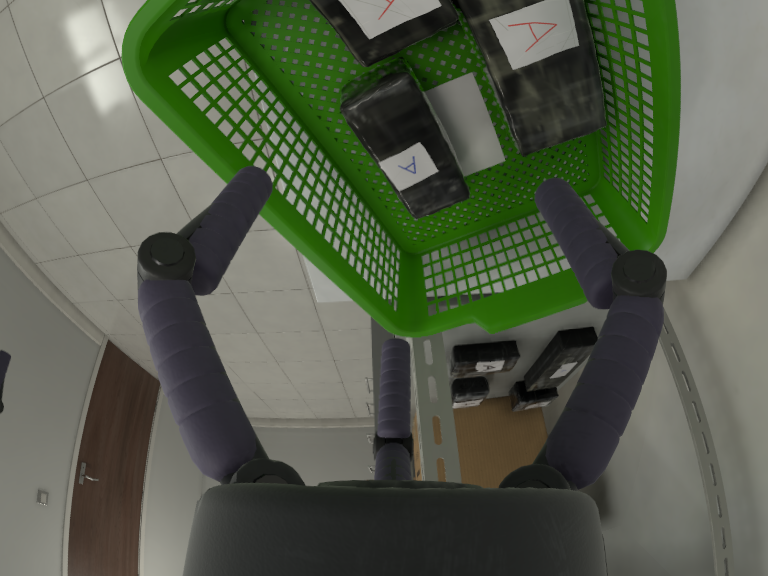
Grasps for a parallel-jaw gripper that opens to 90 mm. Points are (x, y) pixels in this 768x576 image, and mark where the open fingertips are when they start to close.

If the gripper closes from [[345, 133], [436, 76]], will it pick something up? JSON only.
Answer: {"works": true}

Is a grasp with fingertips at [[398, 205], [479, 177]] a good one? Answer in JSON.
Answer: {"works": false, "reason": "off_balance"}

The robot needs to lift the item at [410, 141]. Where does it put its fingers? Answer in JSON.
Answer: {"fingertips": [[365, 156], [452, 116]]}

